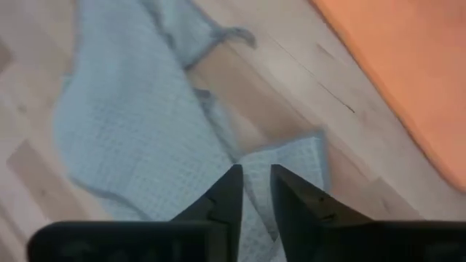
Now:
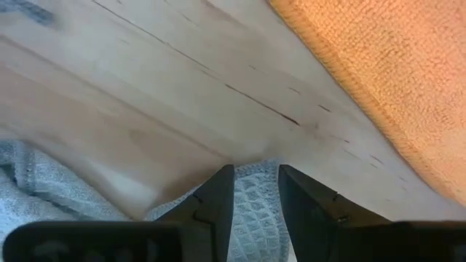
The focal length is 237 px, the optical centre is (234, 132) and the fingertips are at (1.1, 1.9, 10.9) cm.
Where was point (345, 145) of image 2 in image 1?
[380, 129]
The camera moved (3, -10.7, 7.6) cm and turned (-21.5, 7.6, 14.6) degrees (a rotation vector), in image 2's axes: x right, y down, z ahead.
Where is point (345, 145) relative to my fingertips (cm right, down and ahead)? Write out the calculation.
Same point in image 1: (380, 129)
Lens distortion: small
Corrected for the turn = (380, 129) rotated by (21.5, -7.6, -14.6) degrees = (335, 4)
Parallax in y = 4 - 145 = -141 px
Pixels from centre = 4 - 132 = -128 px
Depth = (focal length * move down - pixels from centre * move ahead) / parallax = (237 * (-10.7) - (-128) * 7.6) / (-141) = (-2535.9 - (-972.8)) / (-141) = -1563.1 / (-141) = 11.1 cm
Right of the camera = (x - centre x) * depth / focal length = (345 - 234) * 11.1 / 237 = 5.2 cm
Down from the camera = (y - centre y) * depth / focal length = (145 - 132) * 11.1 / 237 = 0.6 cm
From the fingertips = (right, down, depth) - fingertips = (5.2, 0.6, 11.1) - (1.1, 1.9, 10.9) = (4.1, -1.3, 0.2) cm
Between the fingers? maybe
